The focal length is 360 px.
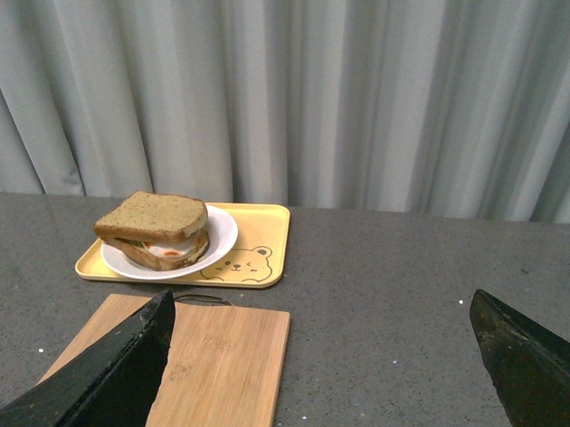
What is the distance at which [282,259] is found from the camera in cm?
55.5

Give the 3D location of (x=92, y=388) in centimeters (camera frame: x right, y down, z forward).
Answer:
(-3.5, 3.2, 6.4)

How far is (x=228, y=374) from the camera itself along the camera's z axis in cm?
36.4

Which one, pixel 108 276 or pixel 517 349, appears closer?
pixel 517 349

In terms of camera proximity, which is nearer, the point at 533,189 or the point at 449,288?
the point at 449,288

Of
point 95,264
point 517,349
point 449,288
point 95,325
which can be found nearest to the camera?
point 517,349

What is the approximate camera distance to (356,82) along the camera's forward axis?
619 millimetres

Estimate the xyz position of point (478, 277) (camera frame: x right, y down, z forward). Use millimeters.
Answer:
(284, 94, 524)

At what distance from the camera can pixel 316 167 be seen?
2.299 feet

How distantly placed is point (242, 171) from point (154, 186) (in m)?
0.19

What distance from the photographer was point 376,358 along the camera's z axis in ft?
1.31

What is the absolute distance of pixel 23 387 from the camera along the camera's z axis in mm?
373

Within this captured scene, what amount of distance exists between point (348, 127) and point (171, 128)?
12.70 inches

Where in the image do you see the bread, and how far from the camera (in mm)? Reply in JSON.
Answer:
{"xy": [152, 216], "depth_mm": 514}

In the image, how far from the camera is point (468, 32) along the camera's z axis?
569 millimetres

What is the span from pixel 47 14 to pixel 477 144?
29.50 inches

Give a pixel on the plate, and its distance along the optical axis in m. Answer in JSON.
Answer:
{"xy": [219, 232], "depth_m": 0.578}

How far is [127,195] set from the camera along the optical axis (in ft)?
2.42

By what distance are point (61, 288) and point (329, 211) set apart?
1.547 ft
